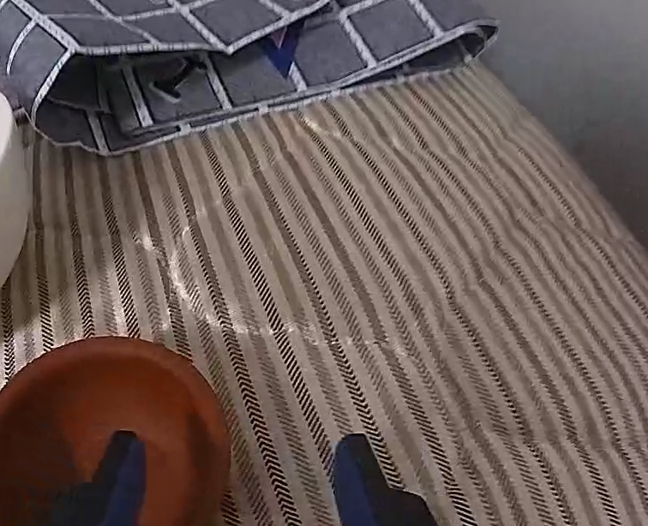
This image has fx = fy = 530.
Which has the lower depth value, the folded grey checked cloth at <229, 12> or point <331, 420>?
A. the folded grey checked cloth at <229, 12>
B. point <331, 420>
B.
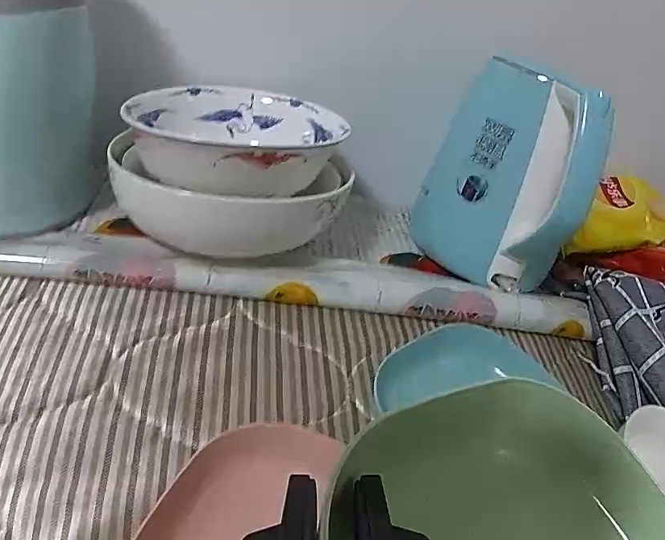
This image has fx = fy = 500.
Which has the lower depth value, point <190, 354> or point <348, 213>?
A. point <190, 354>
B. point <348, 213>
A.
